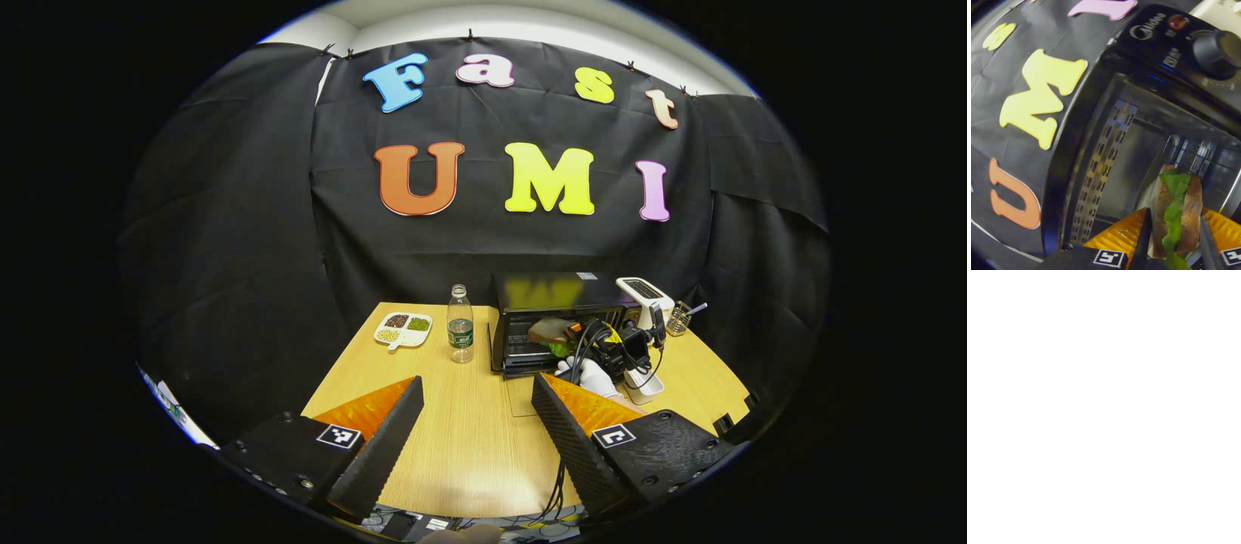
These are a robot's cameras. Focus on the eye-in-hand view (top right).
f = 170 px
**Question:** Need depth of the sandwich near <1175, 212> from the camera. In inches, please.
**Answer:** 3.8 in.

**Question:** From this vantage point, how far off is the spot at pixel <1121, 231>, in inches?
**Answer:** Maybe 3.5 in.

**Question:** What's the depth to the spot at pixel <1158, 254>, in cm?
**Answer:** That's 8.5 cm.

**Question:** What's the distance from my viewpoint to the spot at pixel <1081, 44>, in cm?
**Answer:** About 53.4 cm from the camera.

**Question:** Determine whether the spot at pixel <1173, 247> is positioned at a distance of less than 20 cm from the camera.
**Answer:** yep

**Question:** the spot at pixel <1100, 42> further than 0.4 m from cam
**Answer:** yep

